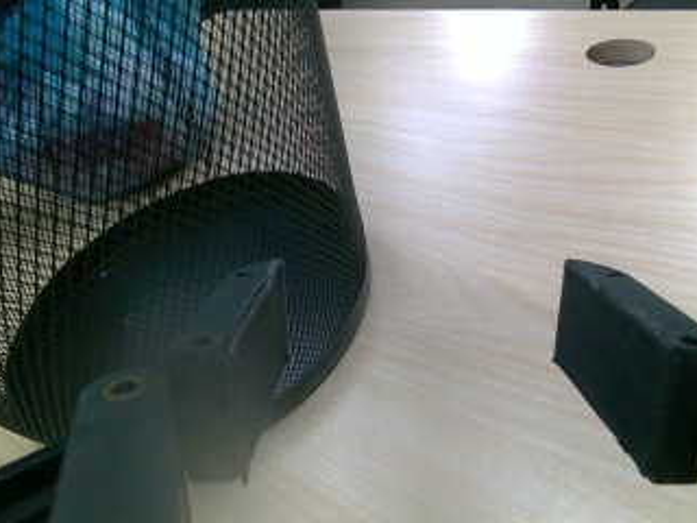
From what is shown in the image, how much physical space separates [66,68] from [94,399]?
103 millimetres

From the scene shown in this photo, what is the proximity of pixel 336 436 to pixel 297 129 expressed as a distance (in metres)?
0.124

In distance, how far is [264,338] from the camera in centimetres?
8.9

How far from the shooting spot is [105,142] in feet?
0.465

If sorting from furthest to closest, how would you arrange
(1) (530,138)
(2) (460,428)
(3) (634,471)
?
(1) (530,138) > (2) (460,428) > (3) (634,471)

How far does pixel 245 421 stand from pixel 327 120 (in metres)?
0.141

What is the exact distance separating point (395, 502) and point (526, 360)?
7.9cm

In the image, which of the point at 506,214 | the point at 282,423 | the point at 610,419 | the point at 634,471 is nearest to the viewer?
the point at 610,419

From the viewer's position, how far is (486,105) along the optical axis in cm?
34.8

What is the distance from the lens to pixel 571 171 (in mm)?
276

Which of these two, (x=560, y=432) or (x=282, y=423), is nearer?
(x=560, y=432)

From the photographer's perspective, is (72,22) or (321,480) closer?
(72,22)

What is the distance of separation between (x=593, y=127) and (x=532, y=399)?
0.665 ft

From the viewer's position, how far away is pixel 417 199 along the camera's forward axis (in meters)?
0.292

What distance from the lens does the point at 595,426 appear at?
17.3 centimetres

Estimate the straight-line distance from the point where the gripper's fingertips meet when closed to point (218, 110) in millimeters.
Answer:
90

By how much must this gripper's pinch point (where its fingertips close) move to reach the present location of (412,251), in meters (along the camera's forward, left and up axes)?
(0.150, -0.020, 0.012)

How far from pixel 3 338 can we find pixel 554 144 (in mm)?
298

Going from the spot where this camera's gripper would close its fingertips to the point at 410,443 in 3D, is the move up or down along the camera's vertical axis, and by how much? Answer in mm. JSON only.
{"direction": "down", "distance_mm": 66}

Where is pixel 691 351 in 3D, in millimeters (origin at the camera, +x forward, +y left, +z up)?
(65, -50, -13)

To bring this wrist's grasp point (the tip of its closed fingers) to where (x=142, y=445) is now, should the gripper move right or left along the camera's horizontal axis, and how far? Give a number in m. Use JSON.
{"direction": "left", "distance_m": 0.040}

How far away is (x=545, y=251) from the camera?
0.238 m

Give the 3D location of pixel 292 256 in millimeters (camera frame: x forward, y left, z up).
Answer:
(191, 22, 2)

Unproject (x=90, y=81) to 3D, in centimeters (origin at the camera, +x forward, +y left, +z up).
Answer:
(13.3, 7.0, 4.9)

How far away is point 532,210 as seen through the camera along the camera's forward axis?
0.855ft

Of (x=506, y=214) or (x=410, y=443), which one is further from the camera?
(x=506, y=214)

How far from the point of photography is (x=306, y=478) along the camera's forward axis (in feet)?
0.619
